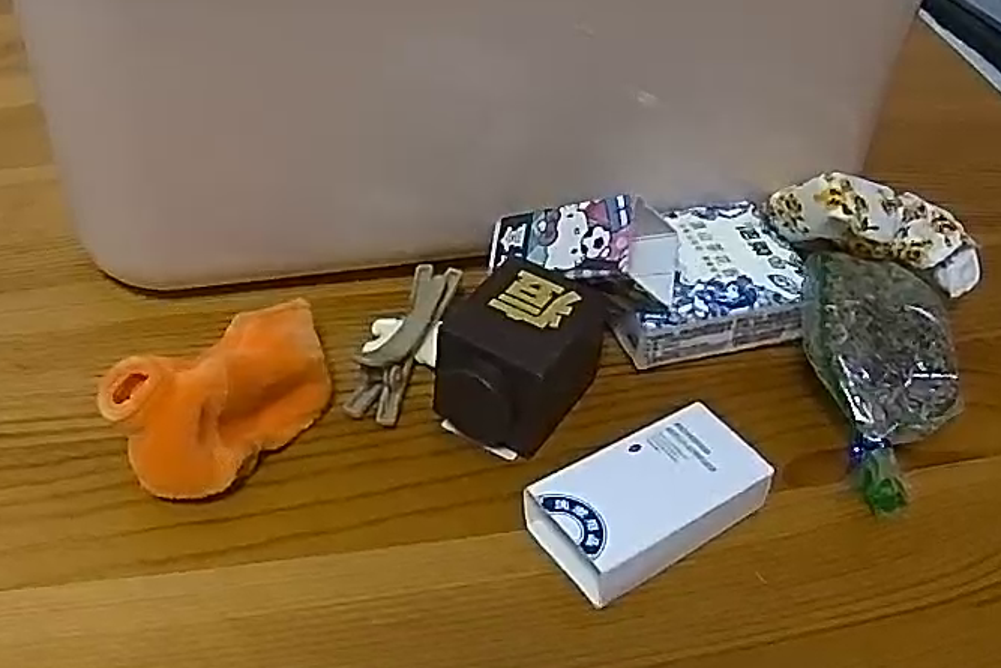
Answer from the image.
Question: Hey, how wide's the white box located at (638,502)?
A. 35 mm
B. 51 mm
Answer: A. 35 mm

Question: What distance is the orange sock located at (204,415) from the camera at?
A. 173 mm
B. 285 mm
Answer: B. 285 mm

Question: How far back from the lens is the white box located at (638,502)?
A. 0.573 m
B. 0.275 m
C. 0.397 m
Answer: B. 0.275 m

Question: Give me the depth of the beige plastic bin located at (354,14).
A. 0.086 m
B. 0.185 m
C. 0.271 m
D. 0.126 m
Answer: C. 0.271 m

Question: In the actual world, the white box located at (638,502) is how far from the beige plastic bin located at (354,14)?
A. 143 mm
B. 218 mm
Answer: A. 143 mm

